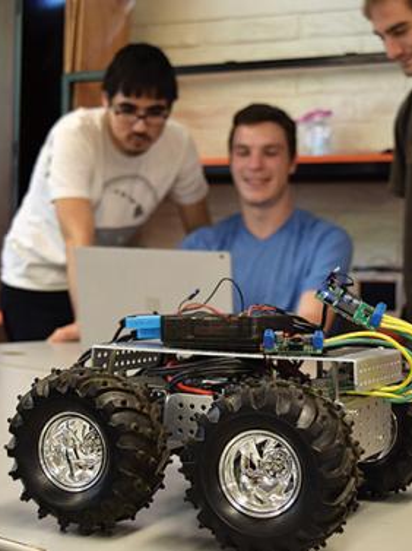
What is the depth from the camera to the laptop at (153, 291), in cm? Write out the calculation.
Edges: (74, 298), (233, 288)
Actual span across the view ≈ 28.0 cm
Span in the image = sqrt((233 - 74)^2 + (298 - 288)^2) = 159 px
Focal length ≈ 1060 px
Distance from the camera = focal length * actual span / span in the image = 1060 * 28.0 / 159 = 186.7 cm
